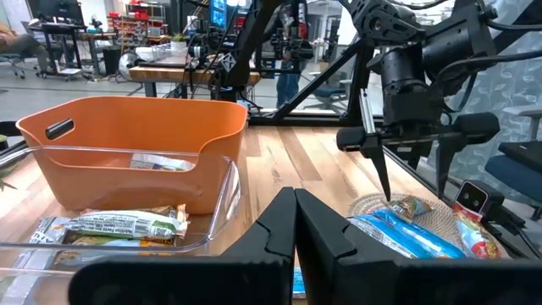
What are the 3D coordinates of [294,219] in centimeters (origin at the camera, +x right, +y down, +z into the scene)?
(0.6, 1.8, 7.7)

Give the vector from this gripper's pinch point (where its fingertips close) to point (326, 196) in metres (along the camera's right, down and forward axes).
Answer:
(0.075, 0.048, 0.332)

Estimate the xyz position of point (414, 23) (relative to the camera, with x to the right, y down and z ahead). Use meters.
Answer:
(0.193, -0.180, 0.372)

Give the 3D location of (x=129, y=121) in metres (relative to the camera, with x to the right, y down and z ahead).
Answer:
(-0.255, -0.060, 0.486)

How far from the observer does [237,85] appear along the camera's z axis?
2.318 feet

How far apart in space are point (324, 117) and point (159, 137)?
19.84 inches

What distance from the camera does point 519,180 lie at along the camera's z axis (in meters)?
1.388

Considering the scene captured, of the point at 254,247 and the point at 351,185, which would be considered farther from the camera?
the point at 351,185

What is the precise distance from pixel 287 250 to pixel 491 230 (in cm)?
42.7

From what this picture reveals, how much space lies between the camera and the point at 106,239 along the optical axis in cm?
29.9

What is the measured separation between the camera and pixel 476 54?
31.4 centimetres

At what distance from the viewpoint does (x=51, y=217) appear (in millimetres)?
327

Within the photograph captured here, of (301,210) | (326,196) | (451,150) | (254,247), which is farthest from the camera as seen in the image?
(326,196)

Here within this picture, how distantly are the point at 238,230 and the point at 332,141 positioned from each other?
1.339 ft

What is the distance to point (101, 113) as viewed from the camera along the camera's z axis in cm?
47.2

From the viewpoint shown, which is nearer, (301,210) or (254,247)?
(254,247)

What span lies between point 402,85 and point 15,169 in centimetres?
63.3

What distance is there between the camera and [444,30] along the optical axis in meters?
0.339

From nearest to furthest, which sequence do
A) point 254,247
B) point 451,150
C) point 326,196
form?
point 254,247, point 451,150, point 326,196

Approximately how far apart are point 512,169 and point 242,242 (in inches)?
74.29

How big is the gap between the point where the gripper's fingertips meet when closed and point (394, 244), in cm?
24.0

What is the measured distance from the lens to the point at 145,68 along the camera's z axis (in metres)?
1.874

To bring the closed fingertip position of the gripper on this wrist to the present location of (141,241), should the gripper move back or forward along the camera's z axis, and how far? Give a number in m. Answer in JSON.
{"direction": "forward", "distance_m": 0.186}

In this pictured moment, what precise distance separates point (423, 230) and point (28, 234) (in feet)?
1.567

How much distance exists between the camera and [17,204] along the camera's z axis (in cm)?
37.9

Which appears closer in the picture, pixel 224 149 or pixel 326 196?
pixel 224 149

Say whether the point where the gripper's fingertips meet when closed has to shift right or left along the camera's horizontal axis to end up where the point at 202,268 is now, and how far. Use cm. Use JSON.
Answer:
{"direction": "left", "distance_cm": 1.9}
